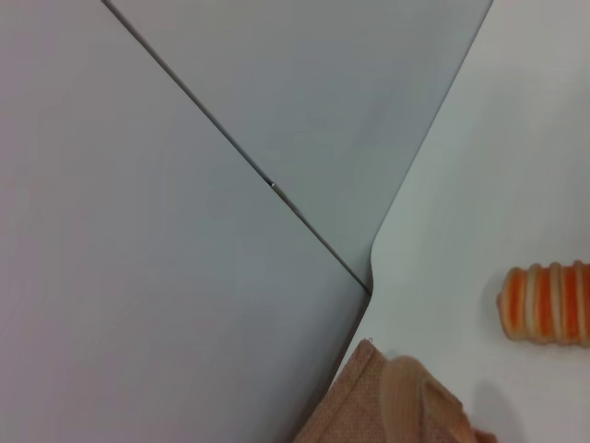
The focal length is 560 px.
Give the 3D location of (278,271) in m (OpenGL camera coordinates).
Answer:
(-0.008, -0.037, -0.437)

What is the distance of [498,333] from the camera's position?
422mm

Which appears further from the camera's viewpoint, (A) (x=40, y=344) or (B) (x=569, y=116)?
(B) (x=569, y=116)

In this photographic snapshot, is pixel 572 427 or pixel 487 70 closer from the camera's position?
pixel 572 427

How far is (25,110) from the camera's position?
26.9cm

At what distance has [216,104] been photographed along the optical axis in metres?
0.350

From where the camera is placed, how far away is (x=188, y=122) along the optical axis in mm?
338

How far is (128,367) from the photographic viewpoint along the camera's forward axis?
353 mm

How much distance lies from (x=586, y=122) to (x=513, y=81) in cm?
8.5

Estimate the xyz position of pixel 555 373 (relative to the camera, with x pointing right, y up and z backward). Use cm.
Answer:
(18.3, -10.2, -38.9)

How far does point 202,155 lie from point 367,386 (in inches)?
8.54

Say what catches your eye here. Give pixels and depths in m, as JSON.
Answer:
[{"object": "handbag", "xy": [356, 401], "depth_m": 0.429}, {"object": "bread", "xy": [545, 305], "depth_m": 0.366}]

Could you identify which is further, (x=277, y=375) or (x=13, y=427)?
(x=277, y=375)

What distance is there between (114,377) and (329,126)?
0.237 meters

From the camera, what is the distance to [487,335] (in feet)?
1.396

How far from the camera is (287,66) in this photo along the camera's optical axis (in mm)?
386

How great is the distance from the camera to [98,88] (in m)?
0.292

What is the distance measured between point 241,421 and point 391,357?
13.0cm
